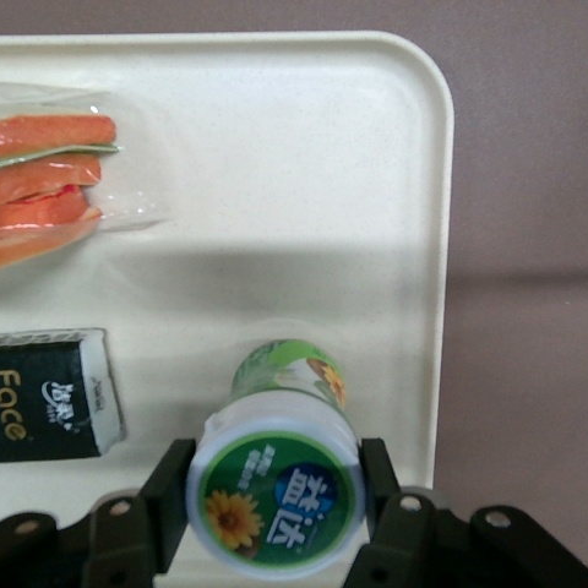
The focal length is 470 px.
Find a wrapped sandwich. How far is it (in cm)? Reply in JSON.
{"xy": [12, 191], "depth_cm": 16.3}
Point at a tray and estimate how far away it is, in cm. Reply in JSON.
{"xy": [320, 158], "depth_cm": 20.0}
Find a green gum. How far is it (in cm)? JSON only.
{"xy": [278, 471], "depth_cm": 13.0}
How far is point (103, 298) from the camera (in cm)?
21.5
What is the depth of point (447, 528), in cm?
10.3
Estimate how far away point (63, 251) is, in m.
0.211
